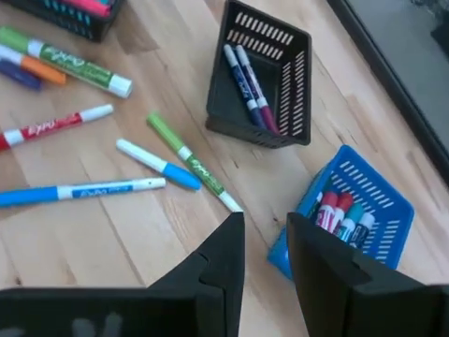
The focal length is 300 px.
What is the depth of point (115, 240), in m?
0.261
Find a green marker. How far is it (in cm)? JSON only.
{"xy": [80, 68], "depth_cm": 28.1}
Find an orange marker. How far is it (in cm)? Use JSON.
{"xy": [28, 64], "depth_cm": 26.8}
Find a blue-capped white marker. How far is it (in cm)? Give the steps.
Position in the image: (176, 173)
Endpoints: (115, 143), (200, 185)
Size in pixels = √((200 - 115)² + (185 - 143)²) = 95 px
True size ≈ 8.8 cm
Depth = focal length × true size / size in pixels = 300 × 8.8 / 95 = 27.8 cm
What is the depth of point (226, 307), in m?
0.061
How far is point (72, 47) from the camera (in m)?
0.301
